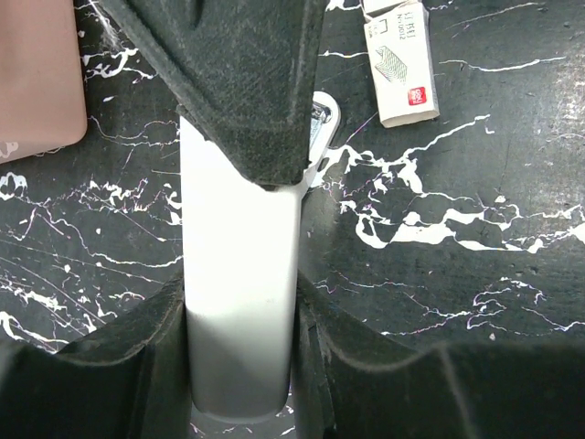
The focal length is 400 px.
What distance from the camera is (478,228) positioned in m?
0.217

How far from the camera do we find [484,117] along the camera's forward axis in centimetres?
21.4

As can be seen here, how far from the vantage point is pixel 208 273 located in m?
0.091

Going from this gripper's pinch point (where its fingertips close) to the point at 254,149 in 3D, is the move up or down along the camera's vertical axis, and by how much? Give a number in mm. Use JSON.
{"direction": "up", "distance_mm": 33}

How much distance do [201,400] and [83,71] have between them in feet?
0.943

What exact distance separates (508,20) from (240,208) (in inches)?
7.70

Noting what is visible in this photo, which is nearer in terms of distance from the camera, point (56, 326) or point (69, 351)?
point (69, 351)

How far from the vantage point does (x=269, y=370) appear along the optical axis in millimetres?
100

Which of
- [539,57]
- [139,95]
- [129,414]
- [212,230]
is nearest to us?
[129,414]

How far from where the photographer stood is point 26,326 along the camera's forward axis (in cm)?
33.0

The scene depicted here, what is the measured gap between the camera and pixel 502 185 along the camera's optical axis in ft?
0.699

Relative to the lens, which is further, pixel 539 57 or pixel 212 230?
pixel 539 57

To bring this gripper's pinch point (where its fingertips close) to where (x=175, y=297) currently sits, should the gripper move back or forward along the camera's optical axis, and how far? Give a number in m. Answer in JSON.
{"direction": "back", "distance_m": 0.046}

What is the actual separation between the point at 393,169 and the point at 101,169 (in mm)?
214

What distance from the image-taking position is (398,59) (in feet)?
0.674

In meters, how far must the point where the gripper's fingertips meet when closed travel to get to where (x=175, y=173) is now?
0.149

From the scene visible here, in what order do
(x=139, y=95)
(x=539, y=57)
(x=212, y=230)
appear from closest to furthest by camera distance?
(x=212, y=230)
(x=539, y=57)
(x=139, y=95)

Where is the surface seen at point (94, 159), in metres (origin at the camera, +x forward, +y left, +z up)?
(0.295, 0.155, 0.047)

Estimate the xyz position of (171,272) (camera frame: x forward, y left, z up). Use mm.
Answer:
(278, 88, -38)

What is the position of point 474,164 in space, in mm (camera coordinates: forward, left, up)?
(216, -94, 29)

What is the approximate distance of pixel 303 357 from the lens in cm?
9.8

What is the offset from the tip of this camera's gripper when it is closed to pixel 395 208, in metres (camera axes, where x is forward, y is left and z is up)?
(0.082, -0.076, 0.025)

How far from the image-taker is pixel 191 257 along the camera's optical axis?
0.090 m

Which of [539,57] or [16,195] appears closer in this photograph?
[539,57]

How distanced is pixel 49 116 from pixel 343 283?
22.3 cm

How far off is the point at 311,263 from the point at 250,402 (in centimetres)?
14.6

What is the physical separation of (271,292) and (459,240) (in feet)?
0.518
